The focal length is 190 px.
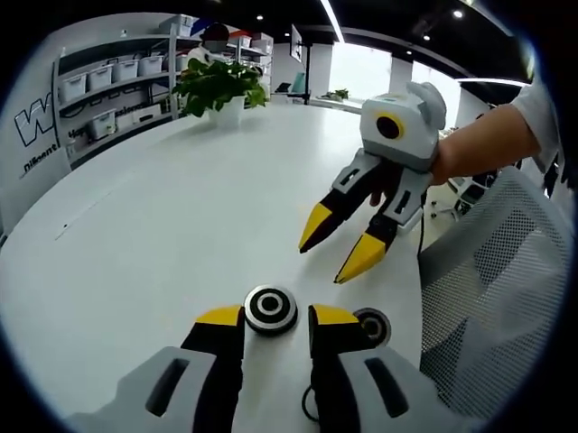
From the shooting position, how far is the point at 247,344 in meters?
0.128

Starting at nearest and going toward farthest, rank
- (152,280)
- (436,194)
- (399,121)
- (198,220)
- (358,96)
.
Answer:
1. (399,121)
2. (152,280)
3. (198,220)
4. (436,194)
5. (358,96)

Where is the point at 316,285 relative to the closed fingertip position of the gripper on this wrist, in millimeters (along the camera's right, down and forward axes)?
(26, 6, 61)

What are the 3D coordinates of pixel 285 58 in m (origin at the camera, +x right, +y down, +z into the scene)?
(0.004, -4.508, 3.934)

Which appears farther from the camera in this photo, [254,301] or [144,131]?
[144,131]

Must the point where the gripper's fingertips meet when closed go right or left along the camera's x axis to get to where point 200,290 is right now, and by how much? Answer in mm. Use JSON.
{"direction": "left", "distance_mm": 84}

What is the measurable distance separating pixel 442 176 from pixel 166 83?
3.153 meters

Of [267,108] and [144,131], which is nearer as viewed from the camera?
[267,108]

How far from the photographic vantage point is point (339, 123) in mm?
890

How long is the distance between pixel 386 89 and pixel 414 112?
555.5 centimetres

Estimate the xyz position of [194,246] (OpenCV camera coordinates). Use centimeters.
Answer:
(-10.5, 3.2, 20.3)

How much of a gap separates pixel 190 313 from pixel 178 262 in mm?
65

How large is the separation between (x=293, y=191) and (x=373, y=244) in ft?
0.617

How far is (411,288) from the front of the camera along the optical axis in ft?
0.564

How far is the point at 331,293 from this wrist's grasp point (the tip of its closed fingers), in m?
0.069

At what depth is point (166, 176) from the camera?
1.105ft

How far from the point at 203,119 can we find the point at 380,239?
3.365 feet

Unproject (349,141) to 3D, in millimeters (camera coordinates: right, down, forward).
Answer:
(218, -270, 596)

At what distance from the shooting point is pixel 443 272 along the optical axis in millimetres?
172

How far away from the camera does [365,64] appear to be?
11.403 feet

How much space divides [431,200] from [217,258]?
252.9 cm

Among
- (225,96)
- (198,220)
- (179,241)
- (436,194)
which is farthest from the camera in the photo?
(436,194)

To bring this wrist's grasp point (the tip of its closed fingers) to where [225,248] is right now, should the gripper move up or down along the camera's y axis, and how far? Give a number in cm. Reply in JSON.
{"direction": "up", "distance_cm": 2.6}

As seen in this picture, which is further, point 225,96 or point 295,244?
point 225,96

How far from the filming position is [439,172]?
0.533 feet

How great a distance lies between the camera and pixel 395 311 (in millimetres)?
152

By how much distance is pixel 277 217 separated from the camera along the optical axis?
0.253 m
